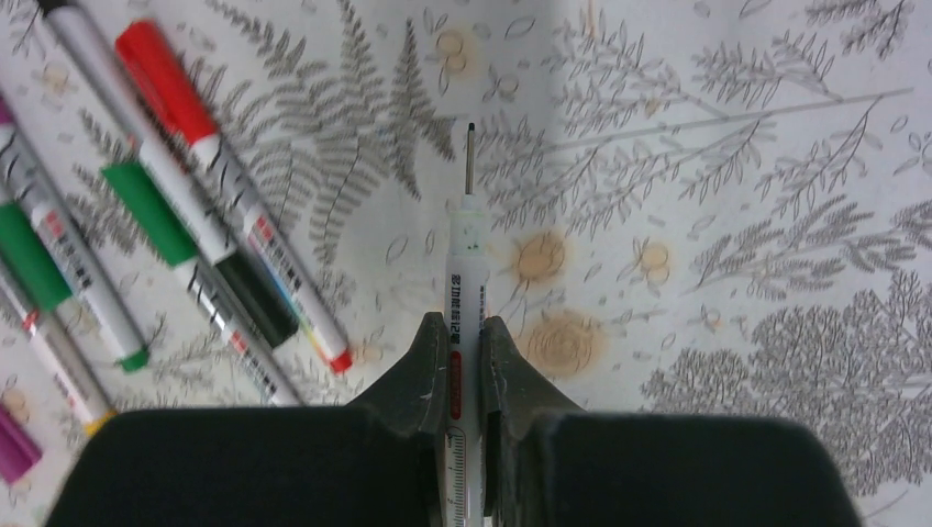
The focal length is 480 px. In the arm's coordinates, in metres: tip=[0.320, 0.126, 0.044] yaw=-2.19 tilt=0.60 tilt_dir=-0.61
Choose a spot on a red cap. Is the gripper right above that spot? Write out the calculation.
Red cap: at (144, 49)
Going straight down, the gripper lands at: (470, 286)
Offset right in the image ≈ -0.107 m
Offset up in the image ≈ 0.087 m
Image right, in the arm's axes = (cos(yaw), sin(yaw)) = (cos(-2.19), sin(-2.19)) = (-0.580, -0.814)
Image up, in the arm's axes = (-sin(yaw), cos(yaw)) = (0.814, -0.580)
Move = offset right × image right + offset up × image up = -0.107 × (-0.580, -0.814) + 0.087 × (0.814, -0.580) = (0.133, 0.037) m
Goal = tip + move = (0.320, 0.126) + (0.133, 0.037) = (0.453, 0.163) m
Distance to move = √(0.133² + 0.037²) = 0.138 m
Lined up (within 0.02 m)? 0.138 ≥ 0.02, so no
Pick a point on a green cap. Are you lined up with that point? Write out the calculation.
Green cap: at (128, 178)
Going straight down, the gripper lands at: (470, 286)
Offset right in the image ≈ -0.122 m
Offset up in the image ≈ 0.046 m
Image right, in the arm's axes = (cos(yaw), sin(yaw)) = (cos(-2.19), sin(-2.19)) = (-0.580, -0.814)
Image up, in the arm's axes = (-sin(yaw), cos(yaw)) = (0.814, -0.580)
Move = offset right × image right + offset up × image up = -0.122 × (-0.580, -0.814) + 0.046 × (0.814, -0.580) = (0.108, 0.073) m
Goal = tip + move = (0.320, 0.126) + (0.108, 0.073) = (0.428, 0.199) m
Distance to move = √(0.108² + 0.073²) = 0.130 m
Lined up (within 0.02 m)? 0.130 ≥ 0.02, so no
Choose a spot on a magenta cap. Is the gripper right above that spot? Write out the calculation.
Magenta cap: at (24, 449)
Going straight down, the gripper lands at: (470, 286)
Offset right in the image ≈ -0.198 m
Offset up in the image ≈ -0.072 m
Image right, in the arm's axes = (cos(yaw), sin(yaw)) = (cos(-2.19), sin(-2.19)) = (-0.580, -0.814)
Image up, in the arm's axes = (-sin(yaw), cos(yaw)) = (0.814, -0.580)
Move = offset right × image right + offset up × image up = -0.198 × (-0.580, -0.814) + (-0.072) × (0.814, -0.580) = (0.056, 0.203) m
Goal = tip + move = (0.320, 0.126) + (0.056, 0.203) = (0.376, 0.329) m
Distance to move = √(0.056² + 0.203²) = 0.211 m
Lined up (within 0.02 m)? 0.211 ≥ 0.02, so no
